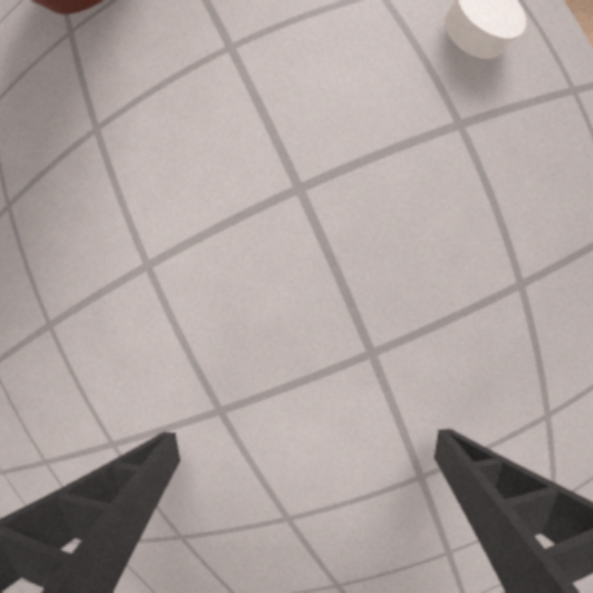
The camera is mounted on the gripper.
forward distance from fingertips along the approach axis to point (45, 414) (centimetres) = 1.7
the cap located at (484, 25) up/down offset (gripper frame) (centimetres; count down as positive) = -11.7
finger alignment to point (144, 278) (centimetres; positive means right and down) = [-4.8, -4.8]
